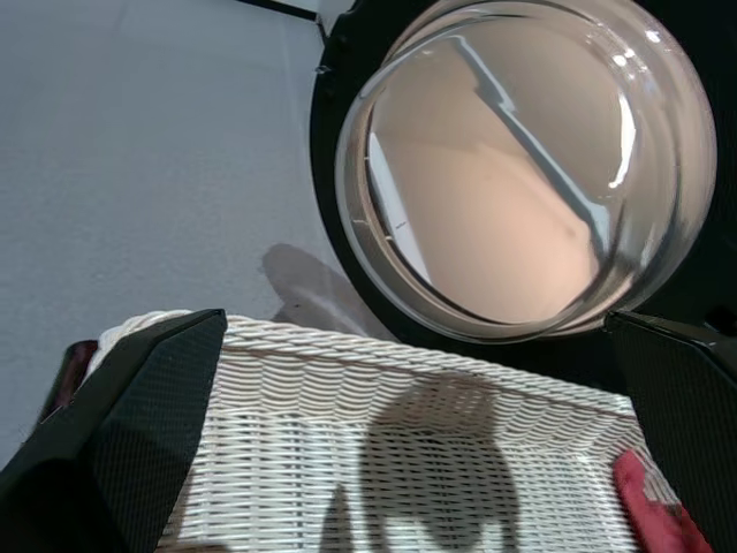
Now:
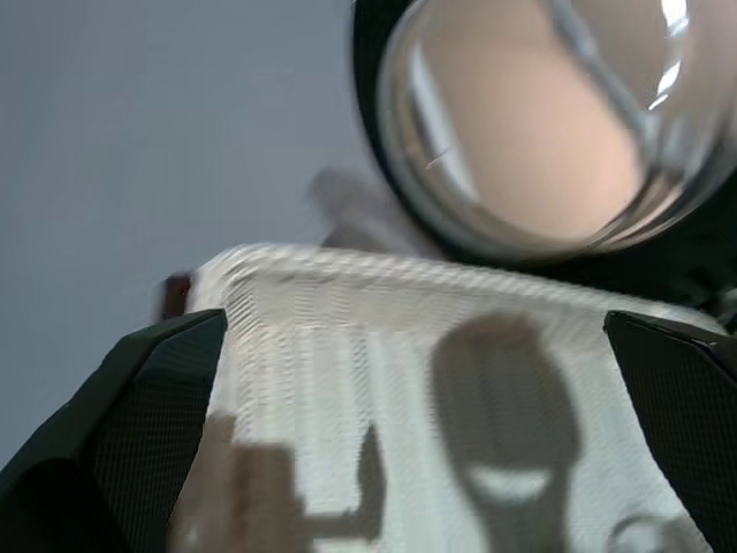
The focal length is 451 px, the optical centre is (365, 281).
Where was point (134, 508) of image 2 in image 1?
on the gripper
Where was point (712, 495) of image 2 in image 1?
on the gripper
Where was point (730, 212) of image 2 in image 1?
[682, 299]
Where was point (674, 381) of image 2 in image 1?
on the gripper
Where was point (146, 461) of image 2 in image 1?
on the gripper
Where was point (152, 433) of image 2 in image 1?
on the gripper
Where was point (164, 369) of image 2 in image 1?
on the gripper
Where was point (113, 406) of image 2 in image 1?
on the gripper
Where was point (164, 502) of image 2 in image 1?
on the gripper
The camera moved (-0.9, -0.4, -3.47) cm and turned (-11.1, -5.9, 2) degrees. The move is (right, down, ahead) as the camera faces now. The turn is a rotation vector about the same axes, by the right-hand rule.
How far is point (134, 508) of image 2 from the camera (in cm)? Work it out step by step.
In image 1: it moves with the camera, so can't triangulate
Depth by eye ≈ 7.3 cm
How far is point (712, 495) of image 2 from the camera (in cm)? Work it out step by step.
In image 1: it moves with the camera, so can't triangulate
Depth by eye ≈ 7.9 cm
